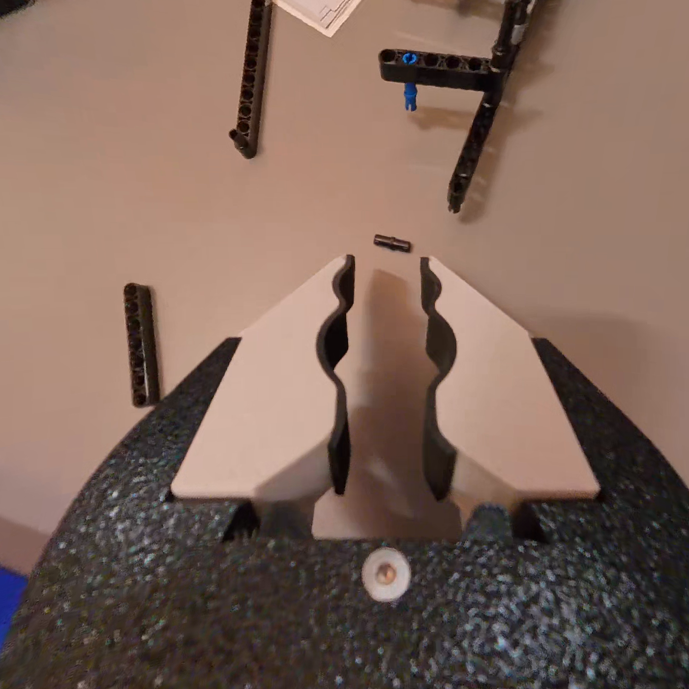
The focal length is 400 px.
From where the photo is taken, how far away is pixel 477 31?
0.17 meters

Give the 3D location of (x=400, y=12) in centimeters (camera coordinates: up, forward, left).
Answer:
(16.3, 17.3, -2.9)

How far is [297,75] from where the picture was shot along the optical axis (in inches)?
7.20

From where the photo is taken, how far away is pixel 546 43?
0.16 metres

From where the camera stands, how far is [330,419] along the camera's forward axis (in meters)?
0.08

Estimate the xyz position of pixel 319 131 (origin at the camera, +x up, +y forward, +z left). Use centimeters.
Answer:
(10.3, 18.0, 1.0)

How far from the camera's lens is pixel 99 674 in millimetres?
50

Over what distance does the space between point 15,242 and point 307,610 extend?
0.766 feet

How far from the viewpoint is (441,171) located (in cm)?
16.8

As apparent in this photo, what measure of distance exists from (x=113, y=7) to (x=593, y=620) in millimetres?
300

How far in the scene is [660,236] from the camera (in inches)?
5.82

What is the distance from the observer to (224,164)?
189 millimetres

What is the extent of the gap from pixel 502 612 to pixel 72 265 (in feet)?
0.73

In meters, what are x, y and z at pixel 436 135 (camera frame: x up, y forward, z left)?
(0.098, 0.169, -0.044)

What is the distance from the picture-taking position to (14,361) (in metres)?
0.21

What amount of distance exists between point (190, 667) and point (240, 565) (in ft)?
0.03

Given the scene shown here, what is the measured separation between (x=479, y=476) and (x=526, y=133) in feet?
0.53
